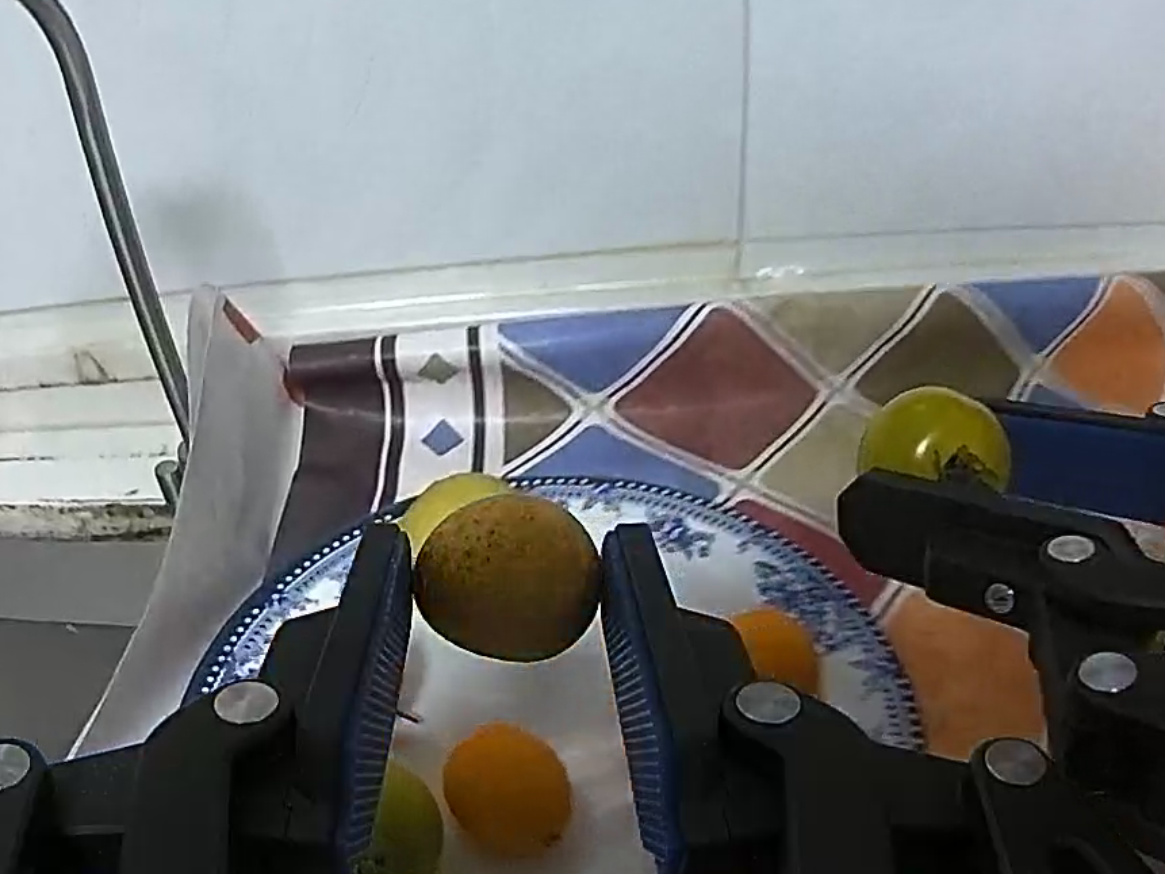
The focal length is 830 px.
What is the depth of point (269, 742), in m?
0.07
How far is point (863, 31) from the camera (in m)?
0.30
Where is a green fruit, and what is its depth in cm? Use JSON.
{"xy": [931, 433], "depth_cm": 12.9}
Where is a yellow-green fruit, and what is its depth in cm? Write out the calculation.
Location: (510, 567)
Endpoints: (489, 654), (529, 494)
Span in the image = sqrt((529 - 489)^2 + (654 - 494)^2) = 165 px
Real span ≈ 2.4 cm
Depth = focal length * real span / span in the image = 830 * 2.4 / 165 = 12.1 cm
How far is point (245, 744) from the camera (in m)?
0.07
